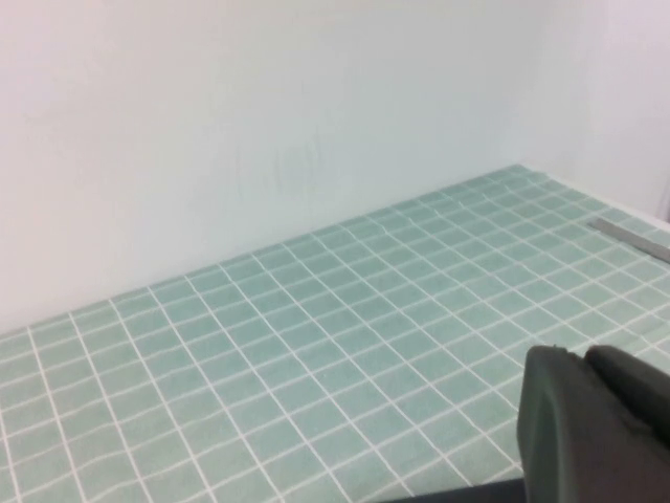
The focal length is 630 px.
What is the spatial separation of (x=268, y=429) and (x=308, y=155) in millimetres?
343

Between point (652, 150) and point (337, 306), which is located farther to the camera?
point (652, 150)

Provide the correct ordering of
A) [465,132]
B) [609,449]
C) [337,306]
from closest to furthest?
1. [609,449]
2. [337,306]
3. [465,132]

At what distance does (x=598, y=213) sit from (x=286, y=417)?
1.538ft

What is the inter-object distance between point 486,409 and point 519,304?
0.484 ft

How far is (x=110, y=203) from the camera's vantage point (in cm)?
65.5

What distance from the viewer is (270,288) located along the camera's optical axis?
683mm

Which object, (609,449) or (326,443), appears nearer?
(609,449)

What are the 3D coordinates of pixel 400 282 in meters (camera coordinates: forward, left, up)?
(0.681, -0.075, -0.024)

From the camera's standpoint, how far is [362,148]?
2.554ft

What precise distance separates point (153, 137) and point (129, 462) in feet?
1.041

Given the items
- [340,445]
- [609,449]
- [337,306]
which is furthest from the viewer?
[337,306]

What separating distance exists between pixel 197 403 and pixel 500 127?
1.842 ft

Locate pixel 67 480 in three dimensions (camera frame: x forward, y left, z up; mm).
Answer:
(495, 205, -171)

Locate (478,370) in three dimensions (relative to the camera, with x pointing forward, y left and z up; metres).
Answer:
(0.567, -0.132, -0.099)

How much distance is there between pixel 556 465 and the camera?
78 mm

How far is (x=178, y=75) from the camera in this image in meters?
0.628

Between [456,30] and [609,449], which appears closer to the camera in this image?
[609,449]

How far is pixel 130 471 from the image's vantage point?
50.0cm

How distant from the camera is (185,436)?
52.5 cm

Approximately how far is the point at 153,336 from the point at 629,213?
56.5 cm

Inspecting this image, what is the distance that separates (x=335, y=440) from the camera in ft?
1.685

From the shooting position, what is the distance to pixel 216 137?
2.221 ft
